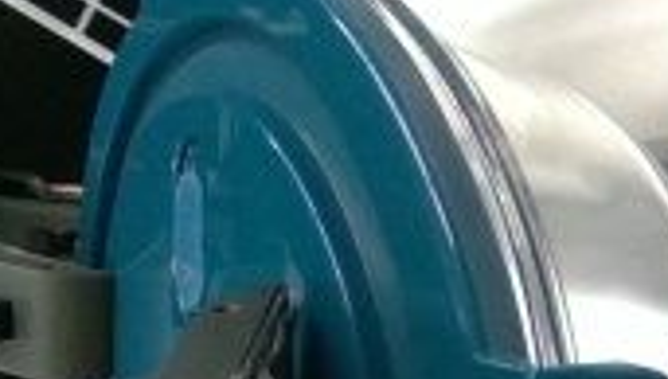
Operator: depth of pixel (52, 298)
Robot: The camera's distance to pixel (52, 298) comes out to 172 millimeters.
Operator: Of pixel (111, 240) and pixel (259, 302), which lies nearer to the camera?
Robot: Of pixel (111, 240) and pixel (259, 302), the one in front from the camera's view is pixel (259, 302).
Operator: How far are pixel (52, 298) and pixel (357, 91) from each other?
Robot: Between pixel (52, 298) and pixel (357, 91), the distance is 105 millimeters.
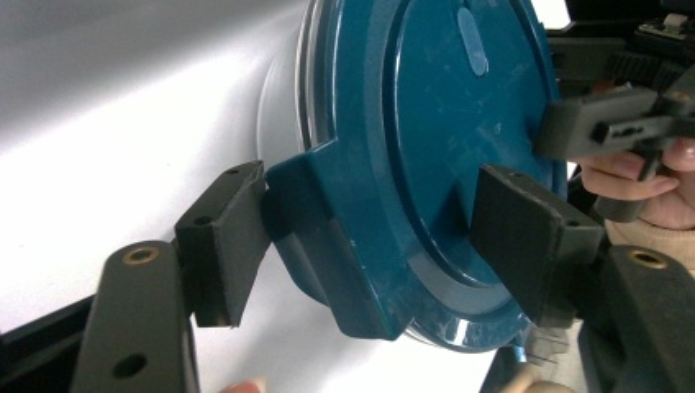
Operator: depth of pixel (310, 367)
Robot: The camera's distance to pixel (310, 367) comes out to 149 millimeters.
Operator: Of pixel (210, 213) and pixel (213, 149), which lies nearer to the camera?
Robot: Of pixel (210, 213) and pixel (213, 149), the one in front from the camera's view is pixel (210, 213).
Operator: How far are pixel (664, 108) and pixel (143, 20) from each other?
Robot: Between pixel (664, 108) and pixel (143, 20), the distance is 190 millimeters.
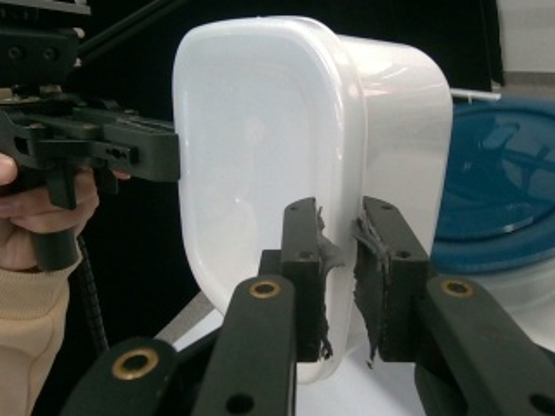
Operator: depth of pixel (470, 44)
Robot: The camera's distance to pixel (470, 44) comes out to 1415 millimeters.
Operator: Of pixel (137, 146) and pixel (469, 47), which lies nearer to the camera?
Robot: Of pixel (137, 146) and pixel (469, 47), the one in front from the camera's view is pixel (137, 146).
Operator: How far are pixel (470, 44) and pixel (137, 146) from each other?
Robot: Between pixel (470, 44) and pixel (137, 146), the distance is 1600 millimeters.
